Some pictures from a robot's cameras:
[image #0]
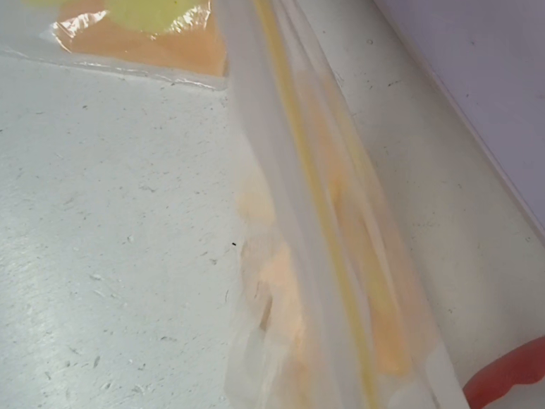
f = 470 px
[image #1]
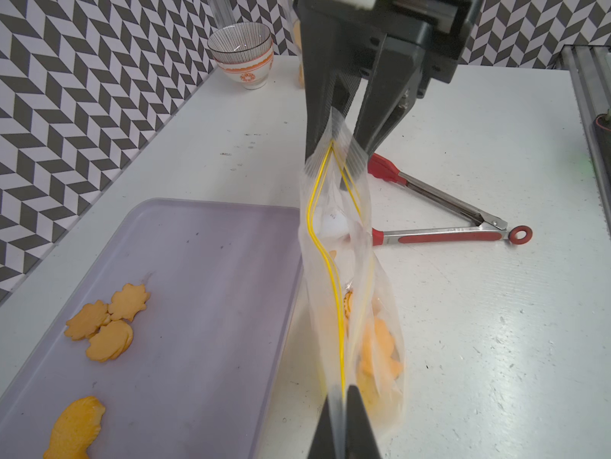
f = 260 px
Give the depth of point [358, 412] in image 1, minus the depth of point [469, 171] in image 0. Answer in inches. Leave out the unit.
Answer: -7.6
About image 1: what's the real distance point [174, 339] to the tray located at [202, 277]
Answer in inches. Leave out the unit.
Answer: 2.6
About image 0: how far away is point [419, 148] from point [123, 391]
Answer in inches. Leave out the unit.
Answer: 7.6
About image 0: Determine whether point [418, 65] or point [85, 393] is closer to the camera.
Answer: point [85, 393]
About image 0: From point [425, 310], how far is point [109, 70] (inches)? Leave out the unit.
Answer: 8.3
